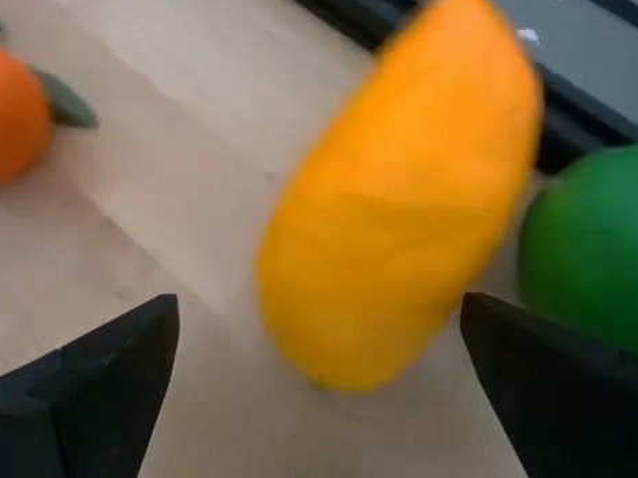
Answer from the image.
Question: Is the arm lined up on the yellow-orange oblong fruit at (405, 191), give or take 2 cm? Answer yes or no.
Answer: No.

Question: What translation of the gripper, in its own frame, lands the fingertips on the green lime-like fruit at (630, 251)? A rough figure will do.
Answer: Approximately 7 cm to the right, 2 cm up and 1 cm back.

